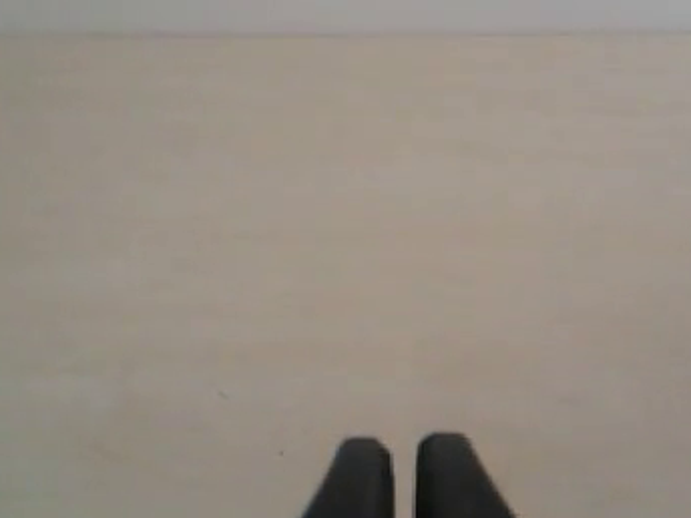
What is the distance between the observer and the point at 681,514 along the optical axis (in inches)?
12.97

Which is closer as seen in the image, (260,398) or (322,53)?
(260,398)

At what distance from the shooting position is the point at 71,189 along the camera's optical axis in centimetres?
53.2

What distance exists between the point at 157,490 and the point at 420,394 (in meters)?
0.104

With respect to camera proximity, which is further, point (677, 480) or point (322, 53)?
point (322, 53)

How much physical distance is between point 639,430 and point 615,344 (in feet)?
0.161

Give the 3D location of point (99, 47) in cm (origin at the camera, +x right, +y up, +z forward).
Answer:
(-16.7, 14.5, 68.7)

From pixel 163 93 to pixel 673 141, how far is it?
30.8cm

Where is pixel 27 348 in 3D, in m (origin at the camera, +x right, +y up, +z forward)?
(-0.133, -0.037, 0.427)

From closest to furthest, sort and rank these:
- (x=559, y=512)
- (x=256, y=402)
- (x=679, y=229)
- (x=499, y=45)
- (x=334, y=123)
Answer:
(x=559, y=512), (x=256, y=402), (x=679, y=229), (x=334, y=123), (x=499, y=45)

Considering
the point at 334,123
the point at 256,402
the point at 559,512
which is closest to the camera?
the point at 559,512

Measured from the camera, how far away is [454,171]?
522 millimetres

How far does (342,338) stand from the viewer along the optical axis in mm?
417

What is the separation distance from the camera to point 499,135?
0.550 meters

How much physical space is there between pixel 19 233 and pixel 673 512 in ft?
1.093

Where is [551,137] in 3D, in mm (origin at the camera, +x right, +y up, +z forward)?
(115, 68, 546)

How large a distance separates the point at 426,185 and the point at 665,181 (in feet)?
0.403

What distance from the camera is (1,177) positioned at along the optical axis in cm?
54.7

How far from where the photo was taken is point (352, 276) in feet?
1.485

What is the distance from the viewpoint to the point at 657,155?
52.3cm

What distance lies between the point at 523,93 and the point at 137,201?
0.779 feet

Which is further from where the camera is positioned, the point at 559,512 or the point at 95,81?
the point at 95,81

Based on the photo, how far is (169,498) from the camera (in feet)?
1.158
